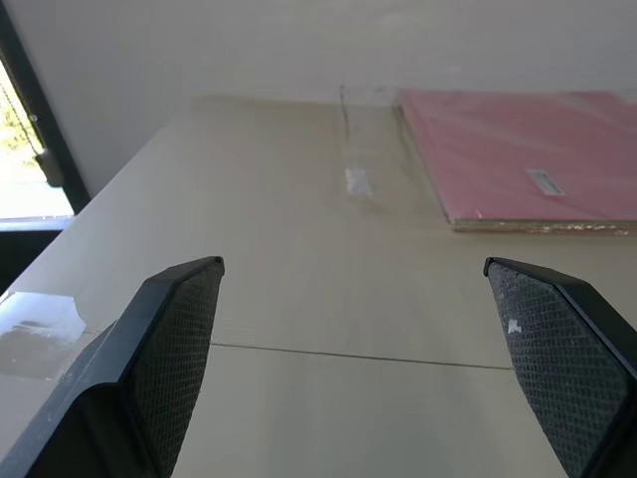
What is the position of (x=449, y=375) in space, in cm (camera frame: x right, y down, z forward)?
(7.5, 7.8, 22.7)

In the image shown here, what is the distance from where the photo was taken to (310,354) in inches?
9.48

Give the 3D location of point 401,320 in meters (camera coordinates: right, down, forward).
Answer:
(0.054, 0.052, 0.260)

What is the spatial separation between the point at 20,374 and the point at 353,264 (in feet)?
0.735

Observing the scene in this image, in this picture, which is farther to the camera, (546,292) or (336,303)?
(336,303)

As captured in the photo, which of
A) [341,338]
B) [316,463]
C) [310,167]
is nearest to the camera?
[316,463]

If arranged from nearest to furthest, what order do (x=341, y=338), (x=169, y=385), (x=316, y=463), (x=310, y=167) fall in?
(x=169, y=385) → (x=316, y=463) → (x=341, y=338) → (x=310, y=167)

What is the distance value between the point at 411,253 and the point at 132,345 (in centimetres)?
27.1

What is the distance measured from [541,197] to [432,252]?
12.7 cm

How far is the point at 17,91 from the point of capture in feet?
2.701

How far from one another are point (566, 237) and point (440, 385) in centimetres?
19.1

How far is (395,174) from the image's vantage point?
40.8 cm

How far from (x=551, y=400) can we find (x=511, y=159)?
386mm

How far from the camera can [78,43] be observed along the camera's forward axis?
30.93 inches

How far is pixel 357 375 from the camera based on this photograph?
0.228 m

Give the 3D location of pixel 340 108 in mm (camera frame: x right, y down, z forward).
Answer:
(30, -188, 556)

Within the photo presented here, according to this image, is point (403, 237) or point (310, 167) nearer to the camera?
point (403, 237)

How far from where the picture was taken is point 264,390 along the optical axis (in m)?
0.220

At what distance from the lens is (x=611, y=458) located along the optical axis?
2.40 inches

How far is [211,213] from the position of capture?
14.09 inches

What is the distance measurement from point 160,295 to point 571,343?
0.073 meters

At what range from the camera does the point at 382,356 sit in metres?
0.239

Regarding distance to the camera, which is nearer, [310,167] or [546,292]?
[546,292]
